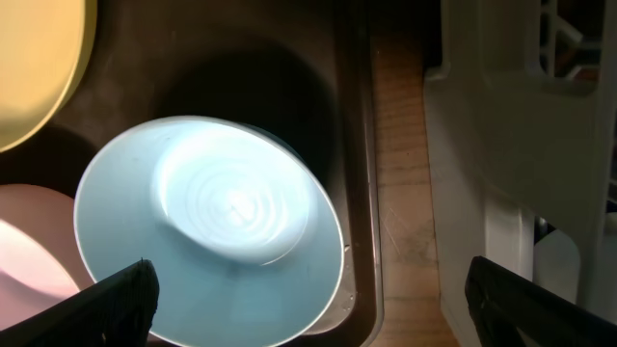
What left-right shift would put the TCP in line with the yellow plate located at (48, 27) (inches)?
4.9 in to the left, roughly.
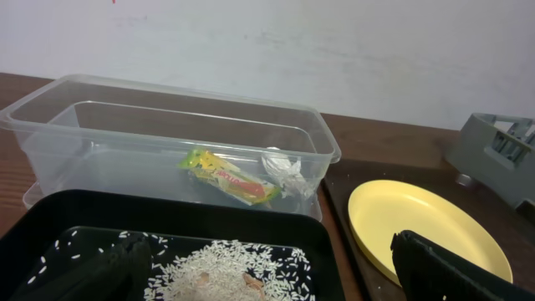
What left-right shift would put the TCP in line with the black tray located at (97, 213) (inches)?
6.6 in to the left, roughly.
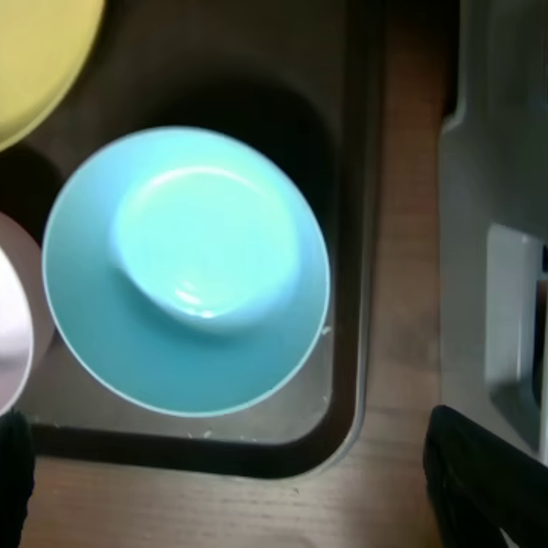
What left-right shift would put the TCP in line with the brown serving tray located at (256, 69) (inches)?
0.6 in to the right, roughly.
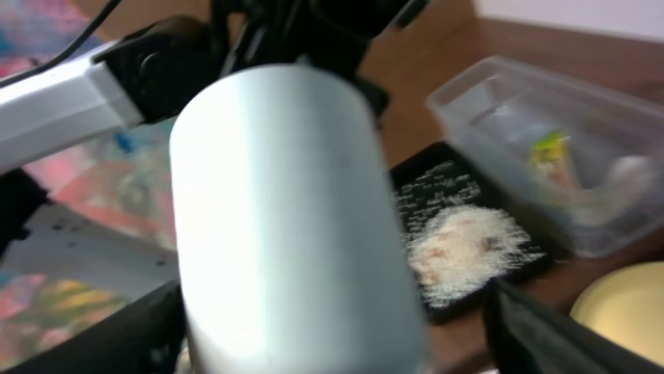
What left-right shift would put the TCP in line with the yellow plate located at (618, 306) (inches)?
11.0 in to the right, roughly.
